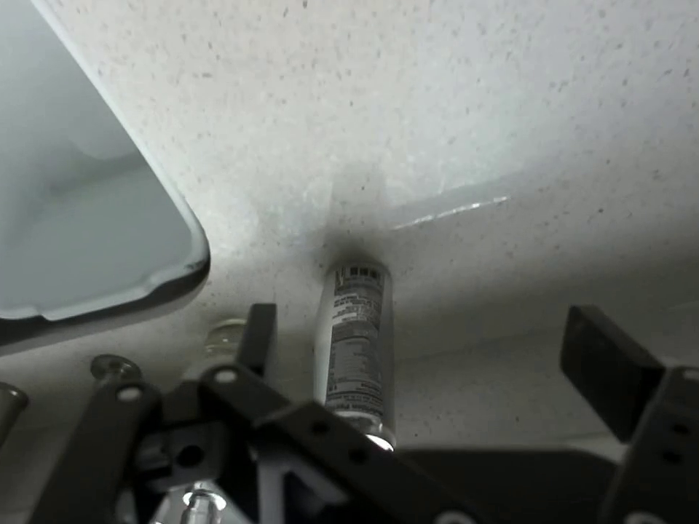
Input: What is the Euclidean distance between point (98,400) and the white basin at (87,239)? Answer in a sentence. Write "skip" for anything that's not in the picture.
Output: Going straight from point (98,400) to the white basin at (87,239) covers 526 millimeters.
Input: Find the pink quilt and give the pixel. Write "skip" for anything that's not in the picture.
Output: skip
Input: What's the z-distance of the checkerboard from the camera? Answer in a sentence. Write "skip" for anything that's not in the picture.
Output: skip
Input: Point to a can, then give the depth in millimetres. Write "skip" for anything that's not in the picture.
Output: (357,341), 374 millimeters
